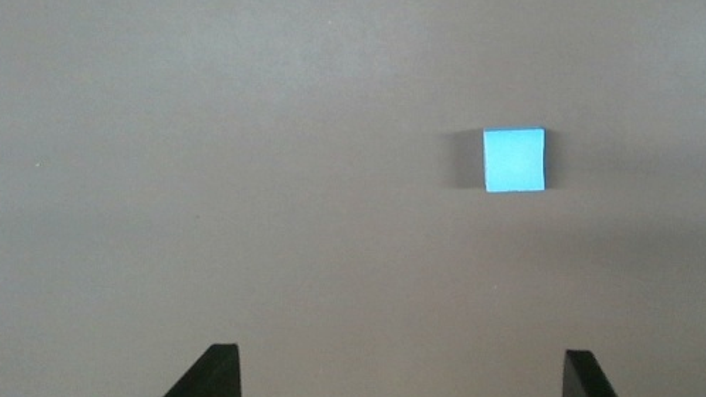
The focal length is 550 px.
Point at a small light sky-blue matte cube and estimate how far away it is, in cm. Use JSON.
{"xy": [512, 152], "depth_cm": 55.0}
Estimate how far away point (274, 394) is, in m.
0.669
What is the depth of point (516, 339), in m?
0.641
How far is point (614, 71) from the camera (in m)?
0.592
